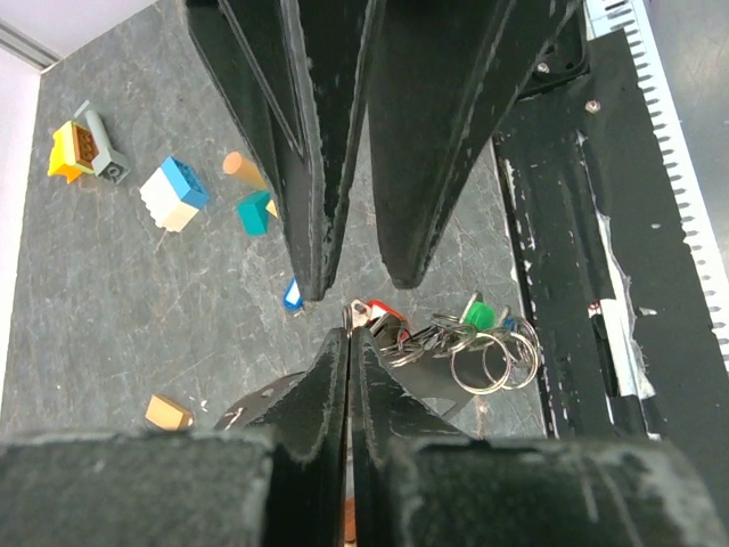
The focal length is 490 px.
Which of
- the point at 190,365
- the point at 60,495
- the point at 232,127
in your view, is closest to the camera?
the point at 60,495

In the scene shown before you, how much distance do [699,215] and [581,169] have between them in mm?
88

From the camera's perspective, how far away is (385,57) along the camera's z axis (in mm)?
125

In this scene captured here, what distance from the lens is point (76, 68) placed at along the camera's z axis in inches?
30.23

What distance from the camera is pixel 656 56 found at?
385mm

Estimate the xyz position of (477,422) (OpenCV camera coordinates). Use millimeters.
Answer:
(88, 116, 384)

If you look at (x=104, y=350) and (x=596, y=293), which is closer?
(x=596, y=293)

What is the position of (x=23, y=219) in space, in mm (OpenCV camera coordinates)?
(-524, -83, 741)

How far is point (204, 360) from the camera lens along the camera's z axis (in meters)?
0.52

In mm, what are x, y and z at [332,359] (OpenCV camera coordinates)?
(-8, 20, 115)

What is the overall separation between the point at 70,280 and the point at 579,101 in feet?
2.11

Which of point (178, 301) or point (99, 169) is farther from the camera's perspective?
point (99, 169)

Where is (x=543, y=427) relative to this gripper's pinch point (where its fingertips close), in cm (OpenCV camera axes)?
(13.6, 9.5, 21.4)

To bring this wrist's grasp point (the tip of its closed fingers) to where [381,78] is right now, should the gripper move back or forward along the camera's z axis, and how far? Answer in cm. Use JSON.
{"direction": "back", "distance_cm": 2.0}

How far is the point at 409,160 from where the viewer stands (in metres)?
0.12

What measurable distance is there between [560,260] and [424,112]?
0.30 metres

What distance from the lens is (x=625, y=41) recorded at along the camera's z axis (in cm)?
39.7

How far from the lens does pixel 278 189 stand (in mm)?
121

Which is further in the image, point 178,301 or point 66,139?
point 66,139

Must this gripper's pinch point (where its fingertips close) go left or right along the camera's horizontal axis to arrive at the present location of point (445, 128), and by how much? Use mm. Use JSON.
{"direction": "right", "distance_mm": 22}

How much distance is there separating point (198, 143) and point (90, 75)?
29.9 centimetres

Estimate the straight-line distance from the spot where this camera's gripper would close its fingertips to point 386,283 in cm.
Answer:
29.7

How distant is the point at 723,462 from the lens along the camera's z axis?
310 millimetres

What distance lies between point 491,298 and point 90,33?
2.636 ft

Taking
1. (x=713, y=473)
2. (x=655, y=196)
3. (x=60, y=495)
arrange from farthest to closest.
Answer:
(x=655, y=196), (x=713, y=473), (x=60, y=495)

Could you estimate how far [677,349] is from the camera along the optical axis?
1.099 ft

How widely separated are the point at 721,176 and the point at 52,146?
847 mm
